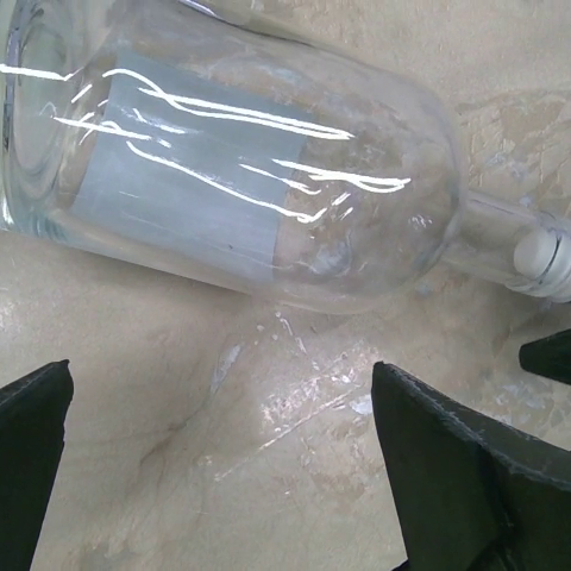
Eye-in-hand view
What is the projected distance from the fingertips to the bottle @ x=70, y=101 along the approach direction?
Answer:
3.0 inches
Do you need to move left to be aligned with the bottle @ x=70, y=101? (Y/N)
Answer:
Y
